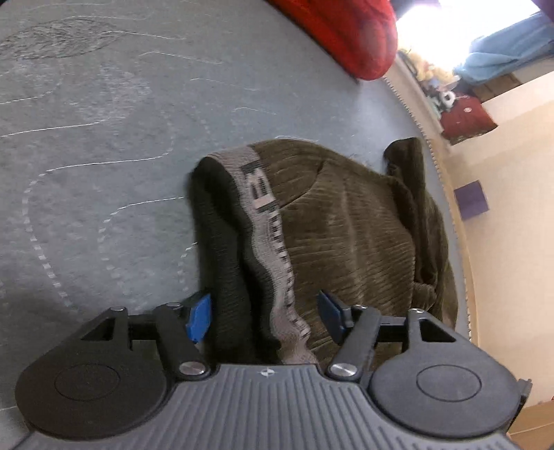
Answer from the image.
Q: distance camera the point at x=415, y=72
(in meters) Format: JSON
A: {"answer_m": 1.057}
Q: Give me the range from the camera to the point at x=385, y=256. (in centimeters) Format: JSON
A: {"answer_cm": 32.6}
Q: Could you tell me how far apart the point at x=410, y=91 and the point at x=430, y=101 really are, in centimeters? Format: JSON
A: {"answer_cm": 23.3}
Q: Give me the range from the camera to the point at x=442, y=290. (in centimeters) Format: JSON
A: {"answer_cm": 35.8}
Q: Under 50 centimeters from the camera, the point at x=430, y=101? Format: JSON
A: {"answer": false}
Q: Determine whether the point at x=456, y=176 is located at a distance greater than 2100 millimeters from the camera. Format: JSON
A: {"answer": false}
